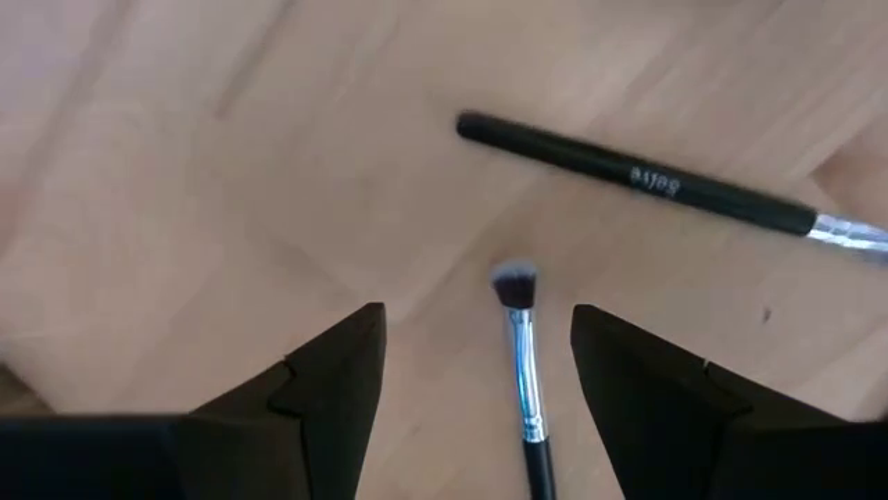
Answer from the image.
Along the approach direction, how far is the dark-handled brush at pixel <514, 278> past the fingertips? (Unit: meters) 0.013 m
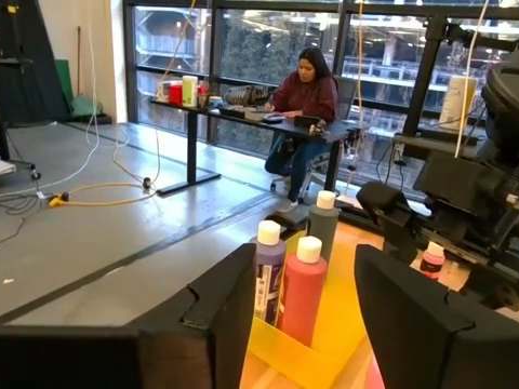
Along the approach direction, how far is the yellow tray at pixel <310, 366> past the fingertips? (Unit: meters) 0.211 m
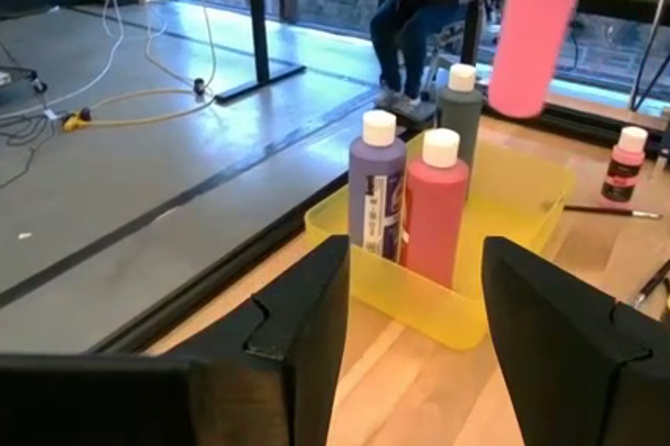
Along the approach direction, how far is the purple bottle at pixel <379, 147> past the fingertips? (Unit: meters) 0.307 m
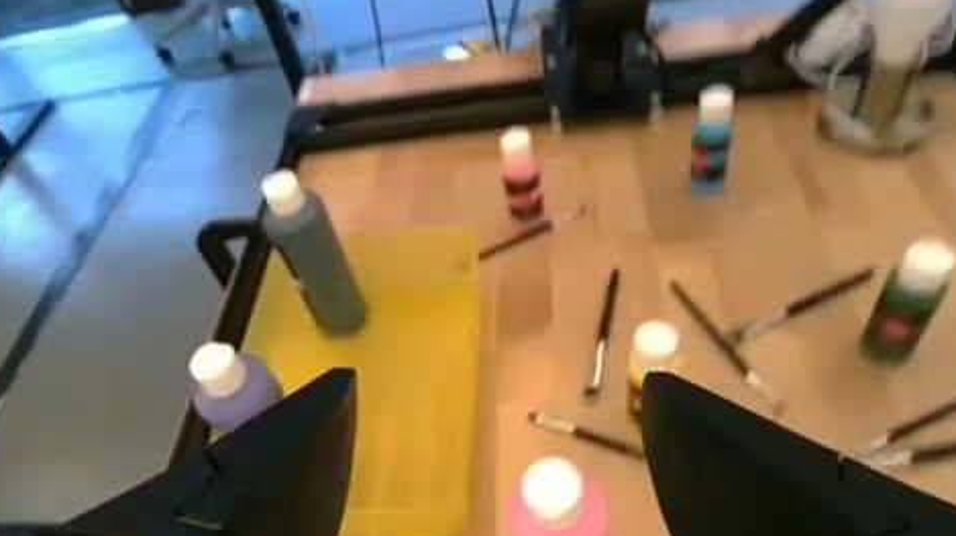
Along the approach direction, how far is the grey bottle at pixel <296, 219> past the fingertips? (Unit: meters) 0.392 m
